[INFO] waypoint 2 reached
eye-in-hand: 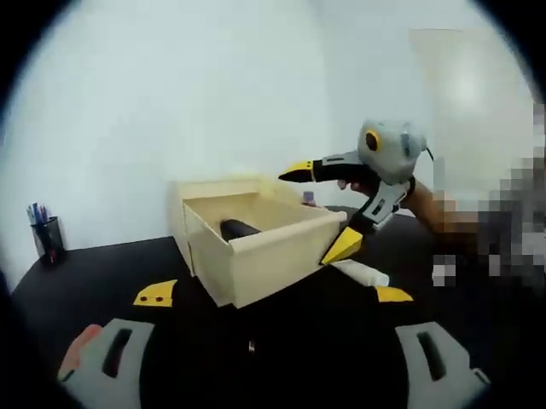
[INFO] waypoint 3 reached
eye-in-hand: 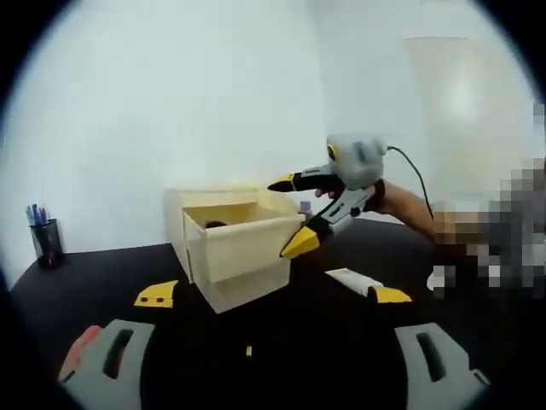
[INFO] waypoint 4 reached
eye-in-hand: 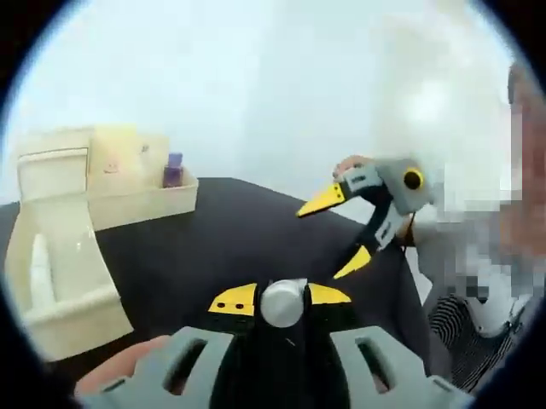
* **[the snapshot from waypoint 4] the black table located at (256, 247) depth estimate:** 27.4 centimetres.
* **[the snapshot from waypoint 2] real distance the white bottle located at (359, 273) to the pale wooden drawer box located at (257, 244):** 18.9 centimetres.
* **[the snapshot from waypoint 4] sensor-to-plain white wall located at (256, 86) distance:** 63.6 centimetres.
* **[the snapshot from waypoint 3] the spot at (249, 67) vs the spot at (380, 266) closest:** The spot at (380, 266).
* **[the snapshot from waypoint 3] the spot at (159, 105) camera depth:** 35.6 centimetres.
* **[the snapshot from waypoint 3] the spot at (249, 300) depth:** 21.2 centimetres.
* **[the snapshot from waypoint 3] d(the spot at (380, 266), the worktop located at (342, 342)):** 21.1 centimetres.
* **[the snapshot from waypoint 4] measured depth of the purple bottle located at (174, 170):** 29.2 centimetres.
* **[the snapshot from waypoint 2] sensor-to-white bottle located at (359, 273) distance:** 22.8 centimetres.
